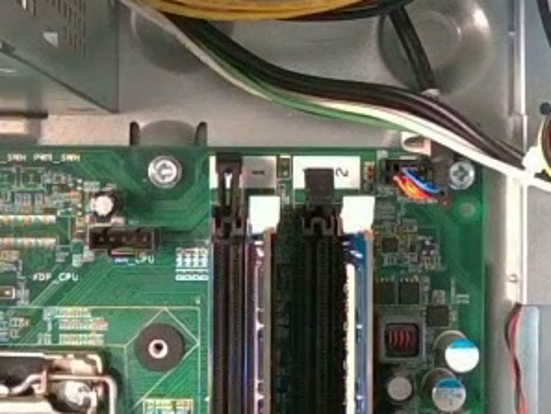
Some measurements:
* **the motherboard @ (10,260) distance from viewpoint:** 18 cm.
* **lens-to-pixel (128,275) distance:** 18 cm.
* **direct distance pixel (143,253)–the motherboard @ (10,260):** 3 cm.
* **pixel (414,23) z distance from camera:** 19 cm.
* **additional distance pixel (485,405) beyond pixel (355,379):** 3 cm.
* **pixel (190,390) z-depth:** 18 cm.
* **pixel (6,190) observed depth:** 18 cm.
